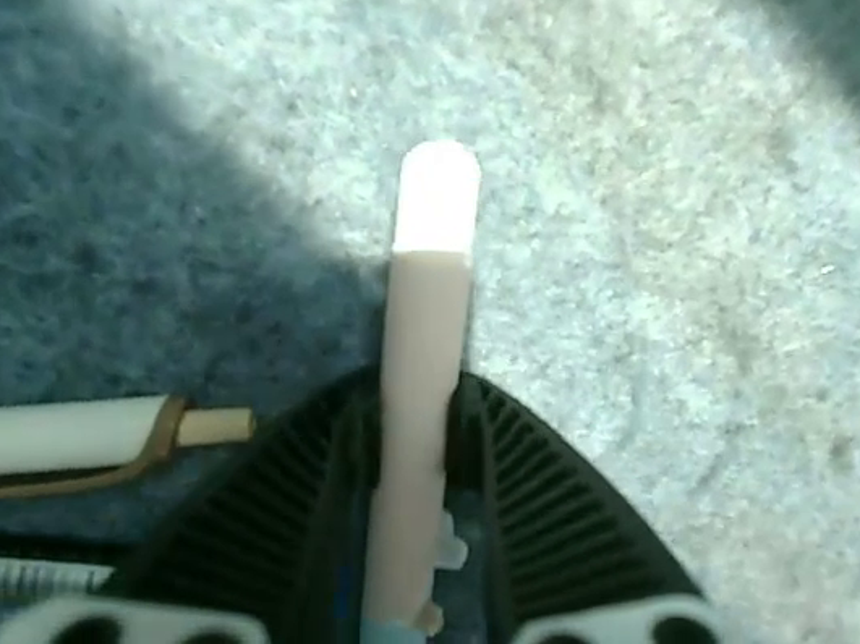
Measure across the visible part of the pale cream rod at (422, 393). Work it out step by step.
Actual size: about 1.1 cm
Opposite edges: (381, 389), (450, 396)
Size in the image = sqrt((450 - 381)^2 + (396 - 389)^2) = 69 px
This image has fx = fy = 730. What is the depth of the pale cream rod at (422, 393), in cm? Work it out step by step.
Depth = focal length * actual size / size in the image = 730 * 1.1 / 69 = 11.6 cm
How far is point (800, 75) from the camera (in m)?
0.105
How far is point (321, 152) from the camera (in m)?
0.107
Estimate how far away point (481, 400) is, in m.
0.112
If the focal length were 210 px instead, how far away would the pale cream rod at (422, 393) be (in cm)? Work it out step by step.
Depth = focal length * actual size / size in the image = 210 * 1.1 / 69 = 3.3 cm
